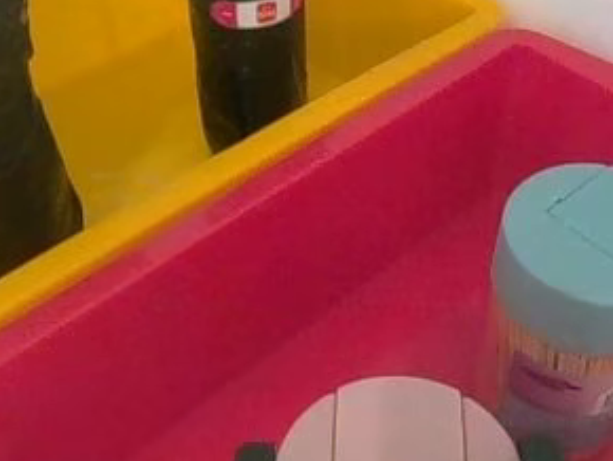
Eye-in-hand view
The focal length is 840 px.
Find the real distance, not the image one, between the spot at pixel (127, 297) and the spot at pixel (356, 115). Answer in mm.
92
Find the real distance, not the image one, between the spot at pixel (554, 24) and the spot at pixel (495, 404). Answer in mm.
146
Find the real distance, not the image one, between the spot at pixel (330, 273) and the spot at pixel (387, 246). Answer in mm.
27
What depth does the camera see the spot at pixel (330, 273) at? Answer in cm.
27.4
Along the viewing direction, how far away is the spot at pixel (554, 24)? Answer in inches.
11.9
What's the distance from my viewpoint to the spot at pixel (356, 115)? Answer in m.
0.260
